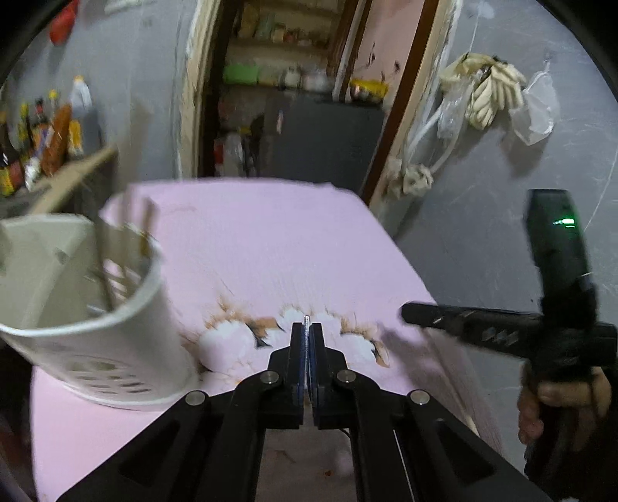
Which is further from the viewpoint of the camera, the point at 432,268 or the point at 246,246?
the point at 432,268

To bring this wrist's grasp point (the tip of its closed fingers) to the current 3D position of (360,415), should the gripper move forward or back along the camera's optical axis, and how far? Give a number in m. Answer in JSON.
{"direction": "back", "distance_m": 0.074}

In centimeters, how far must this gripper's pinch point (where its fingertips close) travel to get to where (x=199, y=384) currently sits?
10.7

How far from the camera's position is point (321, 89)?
103.4cm

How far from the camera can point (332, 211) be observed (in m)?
0.39

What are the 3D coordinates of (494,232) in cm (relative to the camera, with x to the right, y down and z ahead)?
(55.0, -10.6, 52.2)

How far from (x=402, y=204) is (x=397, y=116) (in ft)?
1.17

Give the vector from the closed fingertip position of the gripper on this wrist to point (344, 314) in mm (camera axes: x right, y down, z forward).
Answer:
(42, 13, 117)

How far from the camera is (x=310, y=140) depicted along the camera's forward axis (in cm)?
97.6

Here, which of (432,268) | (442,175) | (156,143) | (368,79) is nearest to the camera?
(156,143)

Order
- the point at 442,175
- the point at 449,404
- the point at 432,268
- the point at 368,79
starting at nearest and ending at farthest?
the point at 449,404
the point at 442,175
the point at 432,268
the point at 368,79

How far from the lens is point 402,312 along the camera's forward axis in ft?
0.61

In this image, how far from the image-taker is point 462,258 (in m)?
0.65

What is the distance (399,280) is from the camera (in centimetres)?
30.8

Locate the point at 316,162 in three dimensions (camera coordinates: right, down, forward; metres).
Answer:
(0.056, -0.516, 1.074)

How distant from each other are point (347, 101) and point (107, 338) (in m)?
1.27

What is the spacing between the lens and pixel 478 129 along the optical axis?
1.646ft

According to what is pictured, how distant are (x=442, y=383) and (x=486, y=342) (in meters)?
0.15

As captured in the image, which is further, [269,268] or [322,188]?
[322,188]

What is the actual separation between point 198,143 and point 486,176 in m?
0.89

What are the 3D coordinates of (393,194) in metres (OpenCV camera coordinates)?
(0.307, -0.262, 0.766)

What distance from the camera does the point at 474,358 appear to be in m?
0.58

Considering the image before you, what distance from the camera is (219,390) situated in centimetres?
16.1

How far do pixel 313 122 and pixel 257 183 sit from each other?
73.7cm

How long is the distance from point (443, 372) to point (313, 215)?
0.937 feet

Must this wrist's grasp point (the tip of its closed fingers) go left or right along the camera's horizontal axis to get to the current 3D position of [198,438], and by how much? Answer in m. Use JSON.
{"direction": "left", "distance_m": 0.029}

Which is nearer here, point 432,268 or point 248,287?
point 248,287
